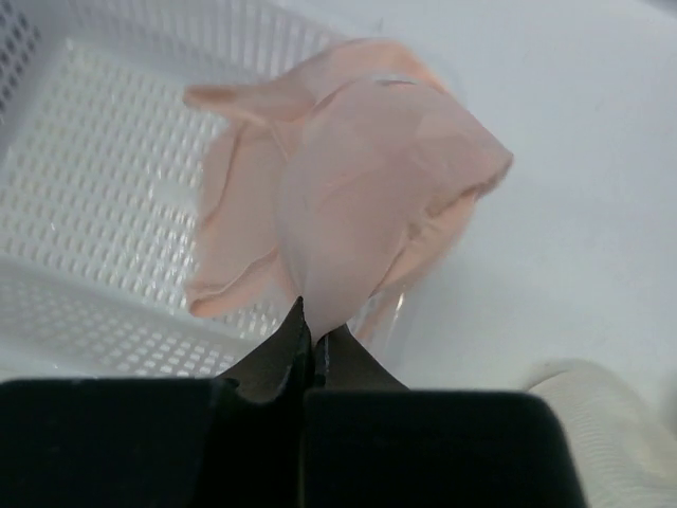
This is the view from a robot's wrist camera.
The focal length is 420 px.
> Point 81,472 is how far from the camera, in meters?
0.029
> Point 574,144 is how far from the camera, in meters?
0.402
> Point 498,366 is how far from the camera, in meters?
0.364
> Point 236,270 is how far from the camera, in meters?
0.320
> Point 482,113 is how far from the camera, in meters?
0.389
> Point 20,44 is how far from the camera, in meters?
0.306
